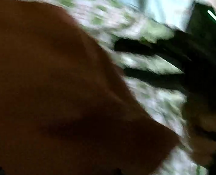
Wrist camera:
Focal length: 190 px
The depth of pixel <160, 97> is 15 inches.
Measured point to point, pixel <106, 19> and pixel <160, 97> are 8 inches apart.
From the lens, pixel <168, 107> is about 15 inches away.
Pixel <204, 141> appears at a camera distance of 7 inches.
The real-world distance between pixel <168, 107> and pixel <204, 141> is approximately 8 inches.
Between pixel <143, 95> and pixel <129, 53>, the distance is 7 inches.
